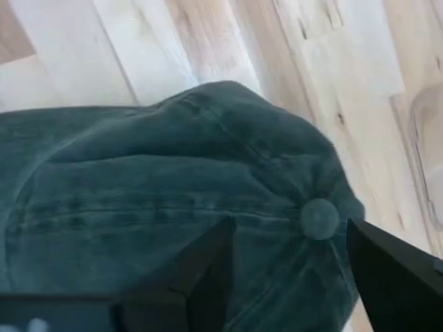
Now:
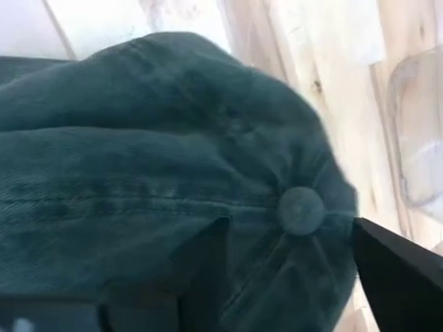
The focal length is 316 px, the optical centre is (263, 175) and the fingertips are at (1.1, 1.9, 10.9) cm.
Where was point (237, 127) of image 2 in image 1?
[266, 154]
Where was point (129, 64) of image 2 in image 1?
[182, 110]
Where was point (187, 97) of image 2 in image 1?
[226, 131]
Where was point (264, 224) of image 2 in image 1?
[288, 231]
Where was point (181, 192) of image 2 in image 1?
[220, 205]
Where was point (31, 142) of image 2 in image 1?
[111, 167]
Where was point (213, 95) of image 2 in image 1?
[247, 130]
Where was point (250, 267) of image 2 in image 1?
[276, 268]
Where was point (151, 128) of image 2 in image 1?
[198, 155]
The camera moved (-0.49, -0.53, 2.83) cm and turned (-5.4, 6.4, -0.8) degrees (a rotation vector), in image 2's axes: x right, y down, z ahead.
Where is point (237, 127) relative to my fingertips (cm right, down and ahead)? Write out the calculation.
Same point in image 1: (266, 154)
Lens distortion: small
With the camera's turn undone = (266, 154) rotated by (5.4, -6.4, 0.8) degrees = (231, 123)
Parallax in x = 231 - 237 = -6 px, too small to triangulate
Estimated depth ≈ 11.5 cm
Right of the camera = (x - centre x) * depth / focal length = (237 - 263) * 11.5 / 316 = -0.9 cm
Down from the camera = (y - centre y) * depth / focal length = (127 - 175) * 11.5 / 316 = -1.7 cm
Offset = (right, down, depth) - fingertips = (-0.9, -1.7, 11.5) - (1.1, 1.9, 10.9) = (-2.0, -3.6, 0.6) cm
Between the fingers? no
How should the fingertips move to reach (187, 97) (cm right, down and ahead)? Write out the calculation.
Same point in image 1: (226, 131)
Lens distortion: small
With the camera's turn undone = (226, 131) rotated by (5.4, -6.4, 0.8) degrees = (189, 98)
Parallax in x = 189 - 187 = 2 px, too small to triangulate
Estimated depth ≈ 11.2 cm
Right of the camera = (x - centre x) * depth / focal length = (187 - 263) * 11.2 / 316 = -2.7 cm
Down from the camera = (y - centre y) * depth / focal length = (97 - 175) * 11.2 / 316 = -2.8 cm
Offset = (right, down, depth) - fingertips = (-2.7, -2.8, 11.2) - (1.1, 1.9, 10.9) = (-3.8, -4.7, 0.3) cm
Between the fingers? no
